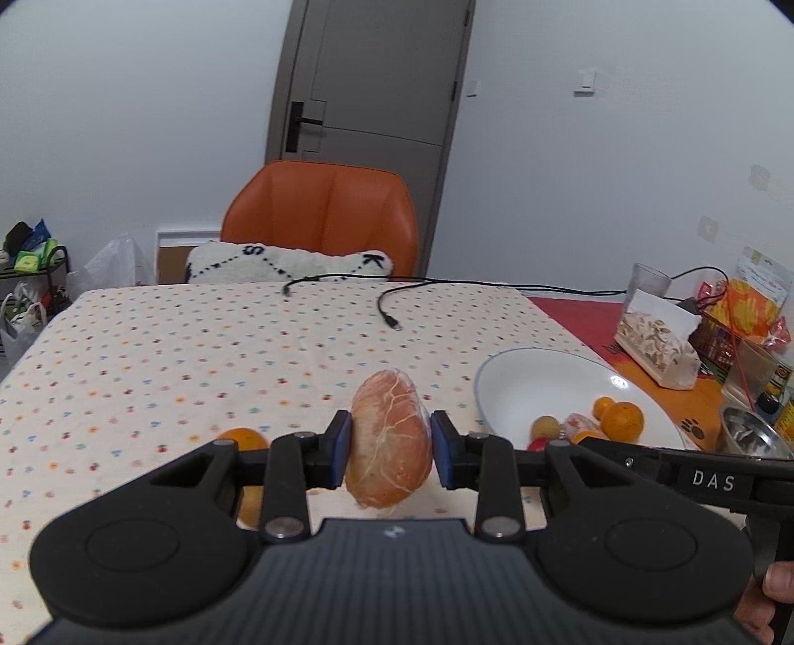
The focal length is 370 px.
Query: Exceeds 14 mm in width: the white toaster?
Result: no white toaster in view
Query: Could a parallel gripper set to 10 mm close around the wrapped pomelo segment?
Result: no
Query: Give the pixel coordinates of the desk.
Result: (199,348)
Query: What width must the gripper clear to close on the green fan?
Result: not in this picture
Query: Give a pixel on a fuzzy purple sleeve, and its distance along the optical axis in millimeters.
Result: no fuzzy purple sleeve in this image
